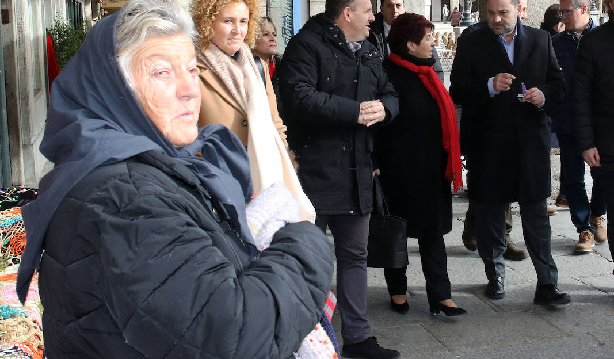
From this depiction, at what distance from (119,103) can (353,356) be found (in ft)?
9.27

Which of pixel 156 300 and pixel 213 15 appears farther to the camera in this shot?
pixel 213 15

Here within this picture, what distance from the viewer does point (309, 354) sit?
66.6 inches

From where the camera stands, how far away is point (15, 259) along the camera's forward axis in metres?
3.39

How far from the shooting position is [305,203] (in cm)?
237

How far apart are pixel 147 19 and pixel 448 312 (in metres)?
3.46

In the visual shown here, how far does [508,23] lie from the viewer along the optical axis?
16.0 feet

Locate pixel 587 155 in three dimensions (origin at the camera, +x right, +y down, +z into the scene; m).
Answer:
(1.78, -0.15, 4.90)

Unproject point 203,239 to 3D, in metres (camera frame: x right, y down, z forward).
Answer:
(-0.20, 0.11, 1.50)

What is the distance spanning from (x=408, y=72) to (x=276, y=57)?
1.88 metres

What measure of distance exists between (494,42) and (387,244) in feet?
4.95

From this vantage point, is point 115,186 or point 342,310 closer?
point 115,186

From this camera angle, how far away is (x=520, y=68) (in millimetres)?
4878

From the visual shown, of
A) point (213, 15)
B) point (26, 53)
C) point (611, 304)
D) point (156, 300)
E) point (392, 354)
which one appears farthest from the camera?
point (26, 53)

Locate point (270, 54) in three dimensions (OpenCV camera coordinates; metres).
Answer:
(-0.28, -0.95, 5.95)

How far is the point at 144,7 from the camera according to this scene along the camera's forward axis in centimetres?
172

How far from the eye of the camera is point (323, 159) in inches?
162

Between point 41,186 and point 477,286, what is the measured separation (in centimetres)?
413

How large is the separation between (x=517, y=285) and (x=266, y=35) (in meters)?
2.55

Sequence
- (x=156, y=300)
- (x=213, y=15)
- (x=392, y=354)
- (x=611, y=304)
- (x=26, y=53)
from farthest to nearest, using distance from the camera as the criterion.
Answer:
(x=26, y=53), (x=611, y=304), (x=392, y=354), (x=213, y=15), (x=156, y=300)

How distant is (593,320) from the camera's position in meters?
4.61

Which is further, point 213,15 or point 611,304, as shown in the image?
point 611,304

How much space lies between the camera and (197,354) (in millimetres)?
1442
